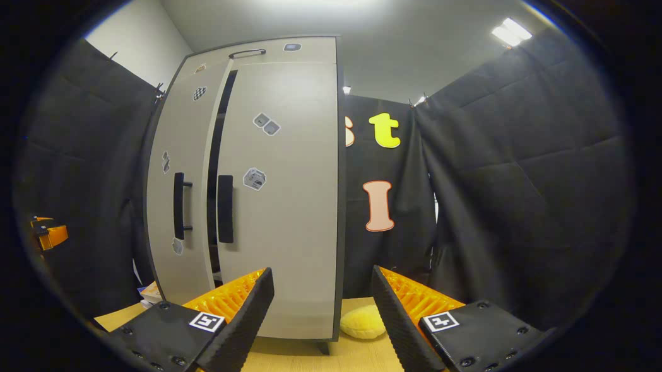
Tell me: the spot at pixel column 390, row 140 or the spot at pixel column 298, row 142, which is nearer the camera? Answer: spot at pixel column 298, row 142
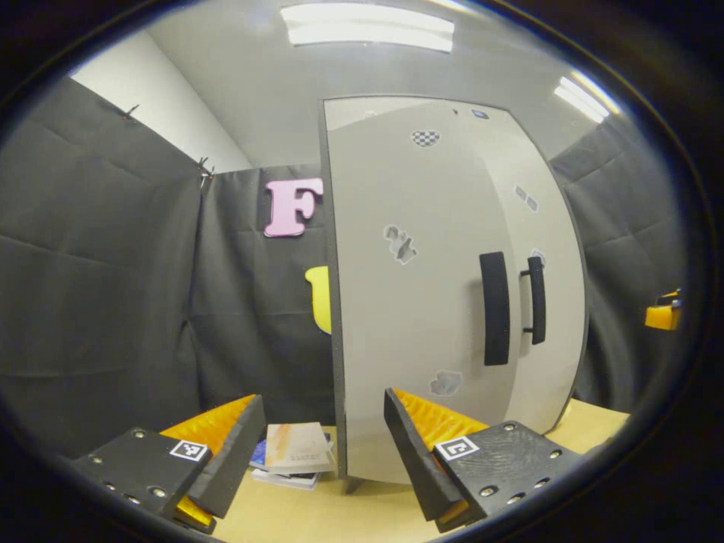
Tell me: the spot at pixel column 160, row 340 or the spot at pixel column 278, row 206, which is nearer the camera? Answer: spot at pixel column 160, row 340
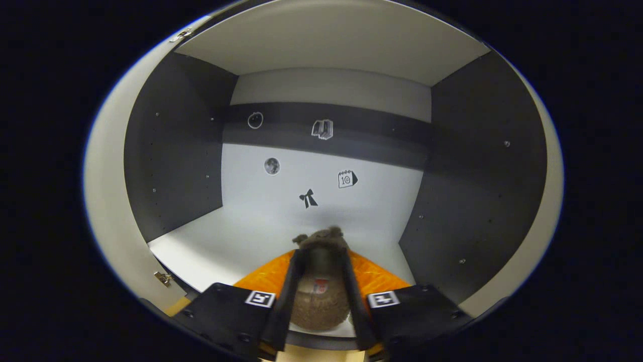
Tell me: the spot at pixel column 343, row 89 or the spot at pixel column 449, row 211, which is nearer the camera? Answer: spot at pixel column 449, row 211
